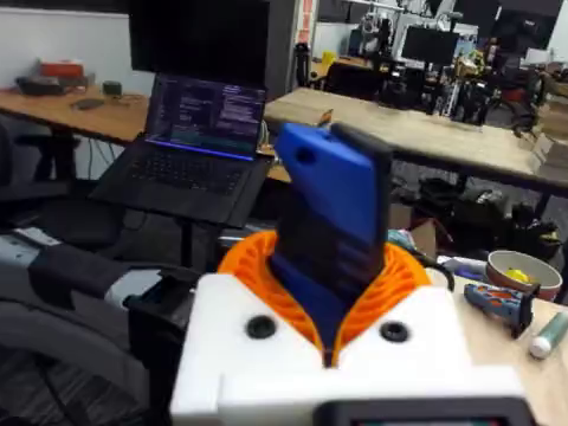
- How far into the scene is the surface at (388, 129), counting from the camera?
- It's about 2.274 meters away.
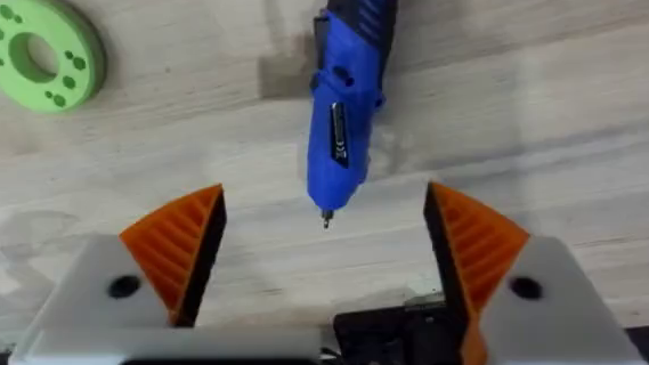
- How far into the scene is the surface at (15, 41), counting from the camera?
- It's about 0.305 meters away.
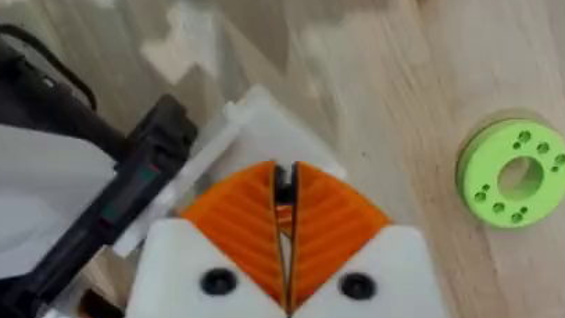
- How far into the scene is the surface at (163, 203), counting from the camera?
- It's about 0.198 meters away.
